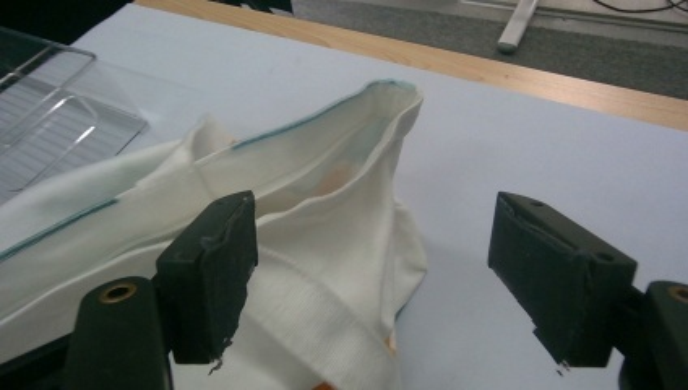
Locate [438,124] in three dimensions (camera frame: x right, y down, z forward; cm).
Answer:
(8.1, -6.0, 29.4)

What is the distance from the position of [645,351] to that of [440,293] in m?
0.16

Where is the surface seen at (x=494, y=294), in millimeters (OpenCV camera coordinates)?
(94, 61, 216)

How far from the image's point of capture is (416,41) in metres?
1.36

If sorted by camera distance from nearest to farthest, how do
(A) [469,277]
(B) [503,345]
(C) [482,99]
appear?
(B) [503,345]
(A) [469,277]
(C) [482,99]

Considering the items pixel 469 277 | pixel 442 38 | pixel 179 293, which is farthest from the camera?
pixel 442 38

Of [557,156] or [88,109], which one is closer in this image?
[557,156]

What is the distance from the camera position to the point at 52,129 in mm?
353

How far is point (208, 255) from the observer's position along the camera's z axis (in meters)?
0.07

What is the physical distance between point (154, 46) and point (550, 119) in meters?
0.43

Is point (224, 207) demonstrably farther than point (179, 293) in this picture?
Yes

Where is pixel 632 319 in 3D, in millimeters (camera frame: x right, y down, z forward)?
(53, 22, 64)

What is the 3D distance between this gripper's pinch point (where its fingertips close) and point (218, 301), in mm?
55

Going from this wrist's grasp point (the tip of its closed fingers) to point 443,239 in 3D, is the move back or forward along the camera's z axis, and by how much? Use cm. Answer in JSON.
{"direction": "forward", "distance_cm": 12.7}

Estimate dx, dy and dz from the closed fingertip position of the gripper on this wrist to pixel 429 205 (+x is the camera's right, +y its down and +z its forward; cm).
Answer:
(5.4, -0.1, 14.3)

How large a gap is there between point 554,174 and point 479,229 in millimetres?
74

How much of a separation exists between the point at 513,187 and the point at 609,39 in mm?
1374

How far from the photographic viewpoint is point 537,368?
193mm

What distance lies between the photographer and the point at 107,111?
34.8 centimetres

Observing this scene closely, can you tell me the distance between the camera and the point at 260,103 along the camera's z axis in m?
0.34

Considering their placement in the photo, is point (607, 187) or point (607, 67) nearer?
point (607, 187)

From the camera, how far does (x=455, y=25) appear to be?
4.529ft

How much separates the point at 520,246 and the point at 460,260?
0.501 feet

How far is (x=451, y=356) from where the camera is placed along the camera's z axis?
0.661 ft

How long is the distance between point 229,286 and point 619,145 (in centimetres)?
30.2

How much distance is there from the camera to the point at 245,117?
33.0 cm

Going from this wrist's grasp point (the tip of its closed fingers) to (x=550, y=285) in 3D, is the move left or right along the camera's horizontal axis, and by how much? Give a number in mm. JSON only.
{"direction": "right", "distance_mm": 36}
